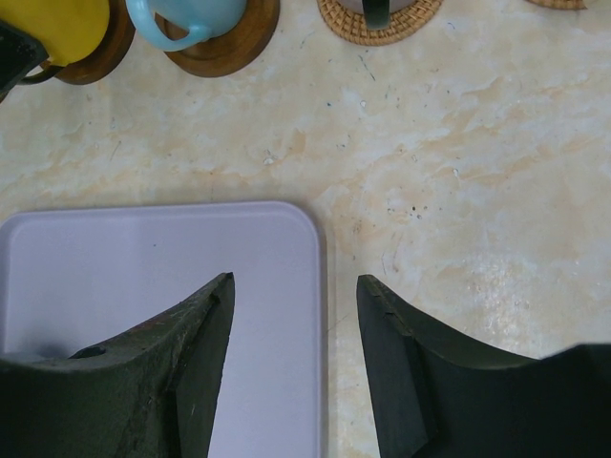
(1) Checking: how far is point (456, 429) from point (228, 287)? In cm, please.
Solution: about 9.8 centimetres
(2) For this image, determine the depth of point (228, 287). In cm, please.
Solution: about 14.2 centimetres
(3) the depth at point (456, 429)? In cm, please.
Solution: about 6.2 centimetres
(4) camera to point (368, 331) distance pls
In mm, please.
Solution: about 127 millimetres
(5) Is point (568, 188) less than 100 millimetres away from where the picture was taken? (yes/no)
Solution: no
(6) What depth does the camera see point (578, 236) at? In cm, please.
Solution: about 23.8 centimetres
